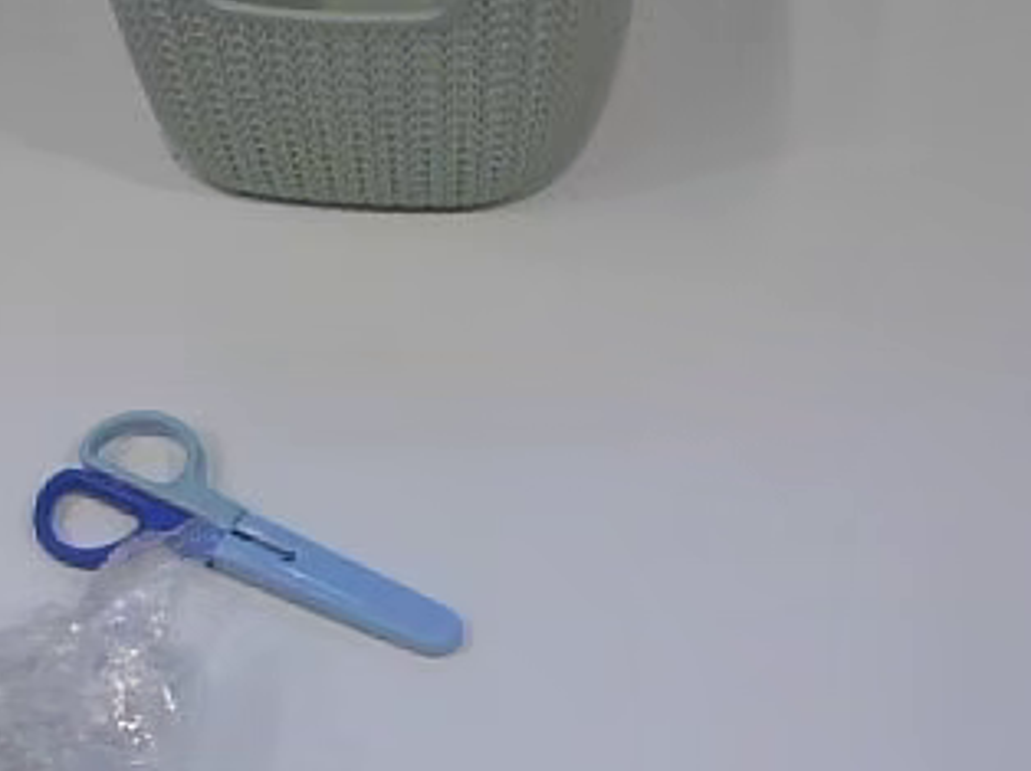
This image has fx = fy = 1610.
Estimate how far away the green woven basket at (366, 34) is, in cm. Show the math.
Actual size ~ 14.7 cm
Opposite edges: (129, 49), (618, 49)
Size in pixels = 618 - 129 = 489 px
Depth = focal length * actual size / size in pixels = 1610 * 14.7 / 489 = 48.4 cm
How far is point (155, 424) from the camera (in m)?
0.45
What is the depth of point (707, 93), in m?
0.54
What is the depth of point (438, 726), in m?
0.39
